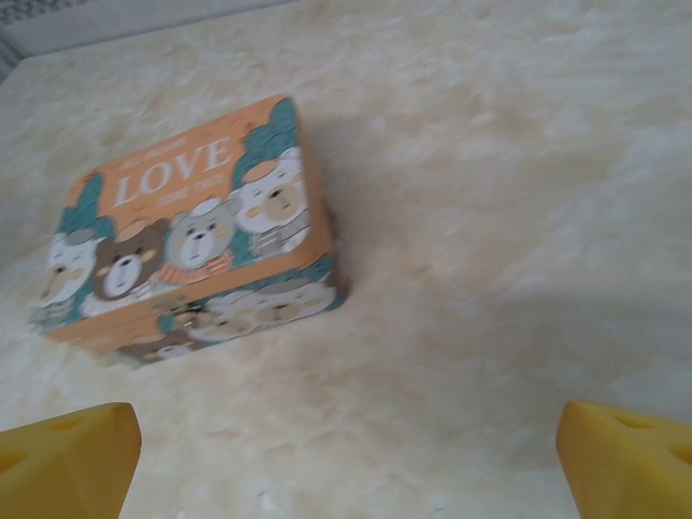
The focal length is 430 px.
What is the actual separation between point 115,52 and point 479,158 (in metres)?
0.556

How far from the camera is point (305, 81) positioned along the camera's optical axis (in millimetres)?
402

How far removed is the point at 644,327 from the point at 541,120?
15.5 centimetres

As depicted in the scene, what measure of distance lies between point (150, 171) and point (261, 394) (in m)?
0.161

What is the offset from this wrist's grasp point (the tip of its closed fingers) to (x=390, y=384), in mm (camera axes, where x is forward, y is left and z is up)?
(138, -24, -30)

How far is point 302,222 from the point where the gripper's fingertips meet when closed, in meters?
0.134

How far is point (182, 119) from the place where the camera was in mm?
439

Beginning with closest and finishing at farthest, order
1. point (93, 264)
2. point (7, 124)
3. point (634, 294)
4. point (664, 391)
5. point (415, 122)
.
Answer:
point (664, 391)
point (634, 294)
point (93, 264)
point (415, 122)
point (7, 124)

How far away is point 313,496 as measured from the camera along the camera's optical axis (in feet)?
0.704

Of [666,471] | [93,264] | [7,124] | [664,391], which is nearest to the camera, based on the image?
[666,471]

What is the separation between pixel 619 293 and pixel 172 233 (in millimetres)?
242

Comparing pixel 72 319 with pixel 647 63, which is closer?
pixel 72 319

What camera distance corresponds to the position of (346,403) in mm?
233

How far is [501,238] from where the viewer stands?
255mm

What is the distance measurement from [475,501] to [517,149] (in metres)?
0.214

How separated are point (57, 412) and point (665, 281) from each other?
1.263 feet

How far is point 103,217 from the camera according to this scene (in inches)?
10.58

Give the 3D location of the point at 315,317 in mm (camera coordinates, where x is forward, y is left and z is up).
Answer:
(268, 19, -33)

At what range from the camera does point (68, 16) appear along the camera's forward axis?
64.7cm

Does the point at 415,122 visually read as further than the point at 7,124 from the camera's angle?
No

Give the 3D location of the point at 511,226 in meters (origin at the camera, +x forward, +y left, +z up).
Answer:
(0.257, -0.100, 0.023)

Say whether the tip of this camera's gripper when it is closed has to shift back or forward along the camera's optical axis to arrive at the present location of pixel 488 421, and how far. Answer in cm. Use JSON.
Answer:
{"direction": "forward", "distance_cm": 11.4}

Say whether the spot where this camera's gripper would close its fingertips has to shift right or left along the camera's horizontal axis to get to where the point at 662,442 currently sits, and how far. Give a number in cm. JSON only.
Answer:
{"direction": "right", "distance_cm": 5.3}

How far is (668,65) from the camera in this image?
28.0cm

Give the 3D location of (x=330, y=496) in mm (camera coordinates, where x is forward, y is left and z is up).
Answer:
(212, 8, -117)

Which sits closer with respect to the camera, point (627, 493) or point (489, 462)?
point (627, 493)

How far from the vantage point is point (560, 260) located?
23.7 cm
